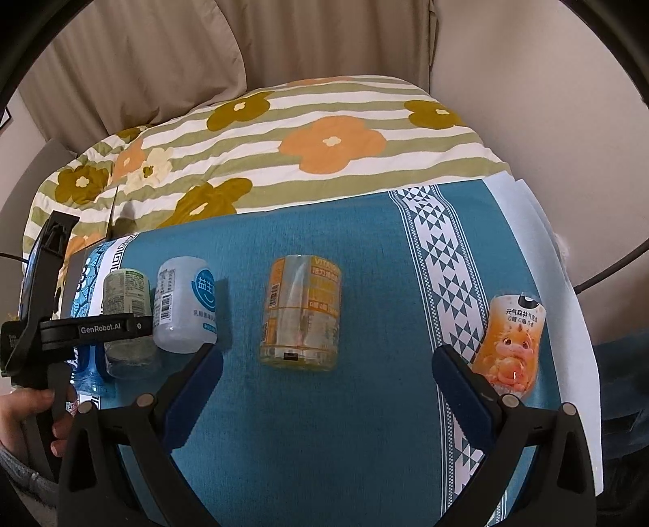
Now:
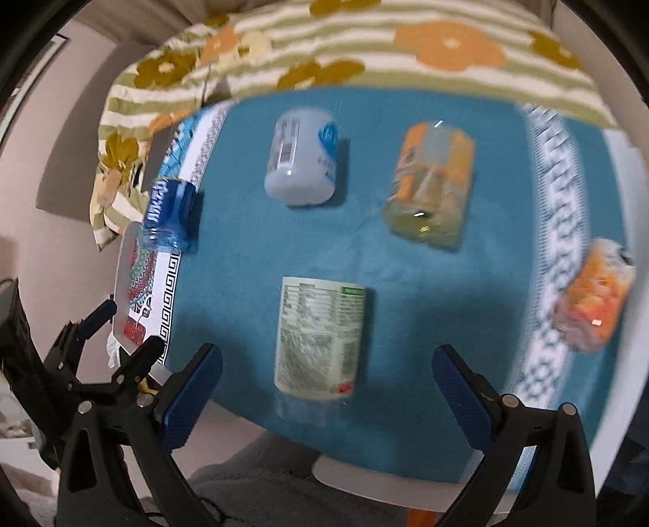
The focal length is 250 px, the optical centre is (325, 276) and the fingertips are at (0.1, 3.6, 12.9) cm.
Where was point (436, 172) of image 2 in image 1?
[297, 310]
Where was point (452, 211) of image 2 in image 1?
[321, 343]
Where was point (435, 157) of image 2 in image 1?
[294, 294]
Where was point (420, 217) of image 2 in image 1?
[290, 358]
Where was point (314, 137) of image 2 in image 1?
[189, 288]
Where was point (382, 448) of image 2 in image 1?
out of view
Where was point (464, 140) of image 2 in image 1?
[324, 266]
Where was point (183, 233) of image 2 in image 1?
[100, 379]
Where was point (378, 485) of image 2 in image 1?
out of view
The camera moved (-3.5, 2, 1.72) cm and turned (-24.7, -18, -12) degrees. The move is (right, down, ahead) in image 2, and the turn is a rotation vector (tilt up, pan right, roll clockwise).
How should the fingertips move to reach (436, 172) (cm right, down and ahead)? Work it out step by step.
In image 1: (297, 310)
Lens distortion: too large to triangulate
Depth by eye ≈ 13.9 cm
Right of the camera ≈ 7.2 cm
Down from the camera ≈ -6.6 cm
Offset = (right, down, depth) − fingertips = (7.2, -6.6, 13.9) − (0.1, 3.6, 12.9) = (7.1, -10.2, 1.0) cm
Is that point where the fingertips would close? no
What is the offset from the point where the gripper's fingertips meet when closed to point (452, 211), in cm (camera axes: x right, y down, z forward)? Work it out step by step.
In image 1: (321, 343)
Lens distortion: too large to triangulate
Depth by eye ≈ 14.0 cm
Right of the camera ≈ 8.1 cm
Down from the camera ≈ -4.1 cm
Offset = (right, down, depth) − fingertips = (8.1, -4.1, 14.0) − (0.1, 3.6, 12.9) = (8.0, -7.7, 1.1) cm
Is that point where the fingertips would close? no
